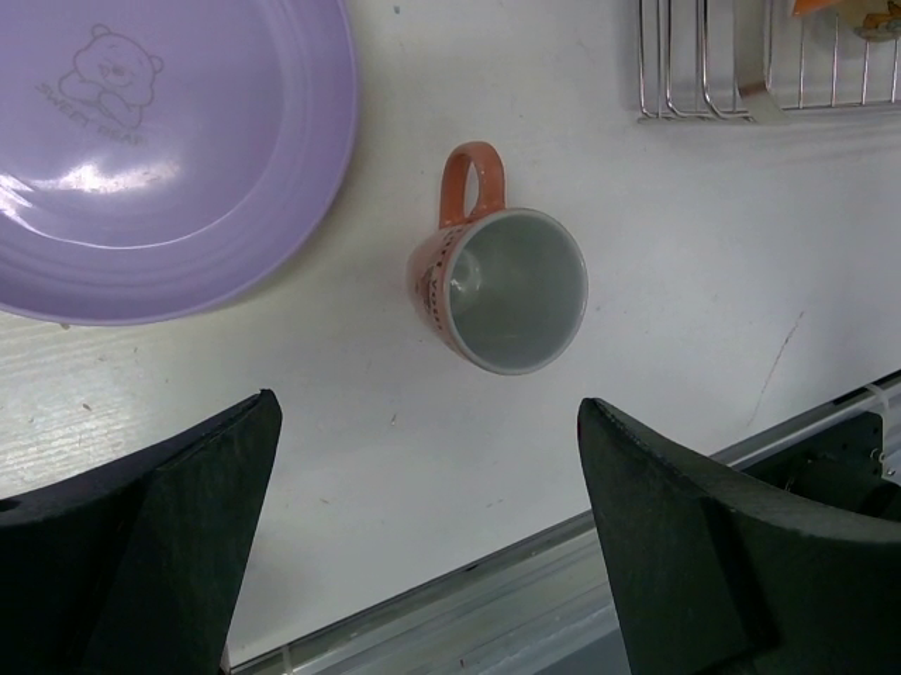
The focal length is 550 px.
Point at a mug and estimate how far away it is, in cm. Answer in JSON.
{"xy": [499, 280], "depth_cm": 29.8}
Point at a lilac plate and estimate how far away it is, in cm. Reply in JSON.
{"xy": [176, 132], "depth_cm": 23.7}
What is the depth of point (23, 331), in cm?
23.9
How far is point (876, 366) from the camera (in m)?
0.473
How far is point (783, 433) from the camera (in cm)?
43.7
